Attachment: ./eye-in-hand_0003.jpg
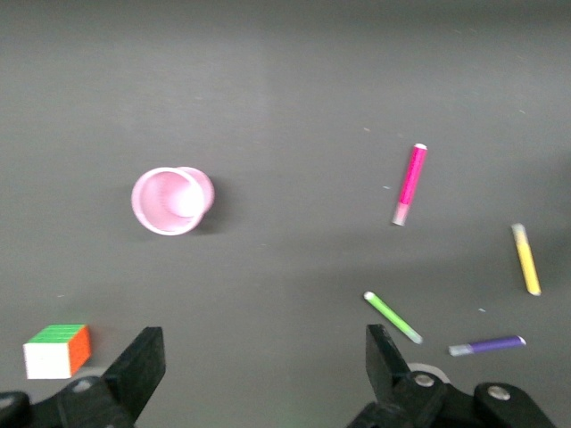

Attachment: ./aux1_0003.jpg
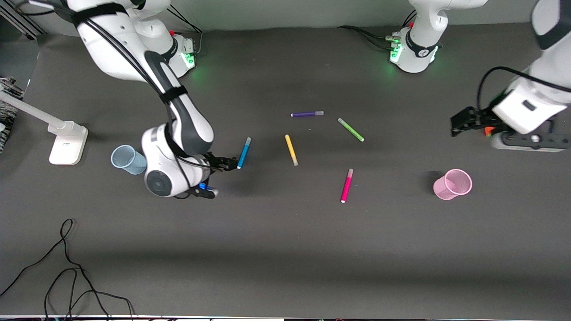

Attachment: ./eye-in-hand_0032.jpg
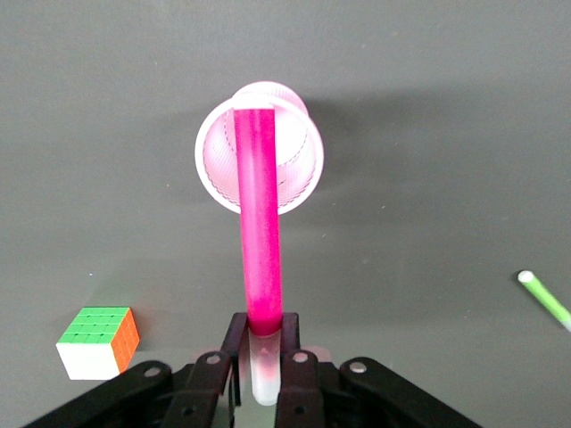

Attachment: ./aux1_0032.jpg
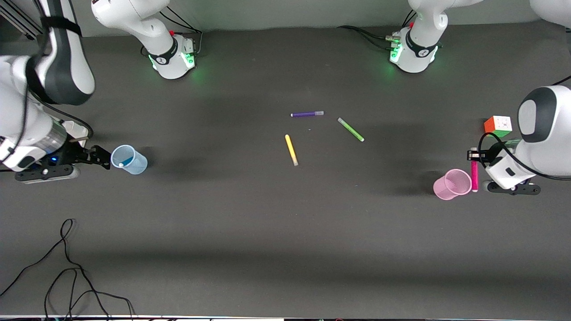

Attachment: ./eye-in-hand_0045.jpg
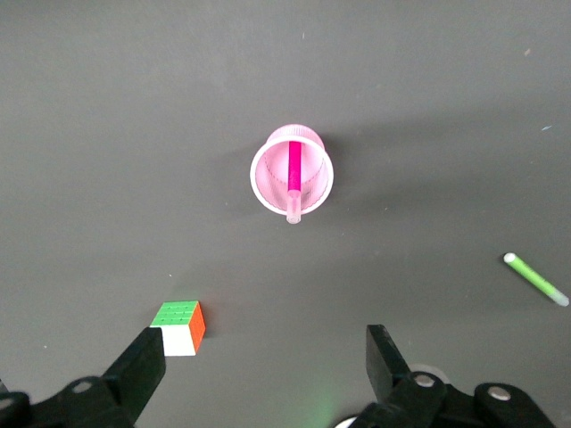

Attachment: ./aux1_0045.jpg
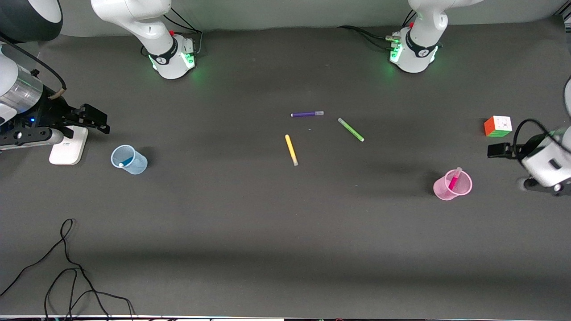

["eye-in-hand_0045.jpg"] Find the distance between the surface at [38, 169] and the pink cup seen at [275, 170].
About 0.336 m.
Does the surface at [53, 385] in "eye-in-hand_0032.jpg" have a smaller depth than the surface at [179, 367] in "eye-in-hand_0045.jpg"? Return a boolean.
True
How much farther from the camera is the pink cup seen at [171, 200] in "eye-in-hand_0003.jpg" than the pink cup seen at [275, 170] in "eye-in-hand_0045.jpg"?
0.077 m.
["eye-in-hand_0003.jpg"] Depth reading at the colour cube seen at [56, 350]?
About 0.521 m.
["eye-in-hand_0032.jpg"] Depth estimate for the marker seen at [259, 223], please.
About 0.127 m.
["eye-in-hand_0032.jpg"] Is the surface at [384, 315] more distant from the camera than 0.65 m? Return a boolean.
False
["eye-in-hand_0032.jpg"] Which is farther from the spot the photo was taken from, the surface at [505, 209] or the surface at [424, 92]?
The surface at [505, 209].
